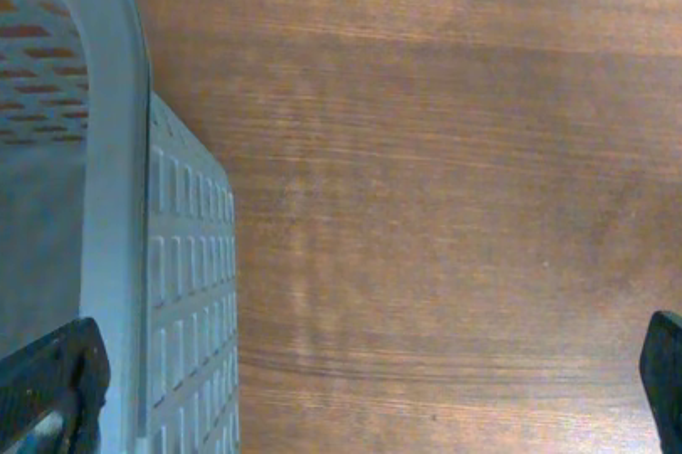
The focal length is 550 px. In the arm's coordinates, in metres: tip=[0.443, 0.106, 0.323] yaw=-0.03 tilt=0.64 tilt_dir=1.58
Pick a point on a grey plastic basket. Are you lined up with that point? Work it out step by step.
Grey plastic basket: pixel (7, 101)
Where the gripper would land if lowered straight down: (386, 276)
Offset right in the picture ≈ -0.237 m
Offset up in the picture ≈ 0.106 m
Picture right, in the arm's axes = (cos(yaw), sin(yaw)) = (cos(-0.03), sin(-0.03)) = (1.000, -0.030)
Picture up, in the arm's axes = (-sin(yaw), cos(yaw)) = (0.030, 1.000)
Move = offset right · picture right + offset up · picture up = -0.237 · (1.000, -0.030) + 0.106 · (0.030, 1.000) = (-0.234, 0.113) m
Target = tip + move = (0.443, 0.106) + (-0.234, 0.113) = (0.209, 0.219) m
Distance to move = √((-0.234)² + 0.113²) = 0.260 m
Lined up (within 0.02 m)? 0.260 ≥ 0.02, so no
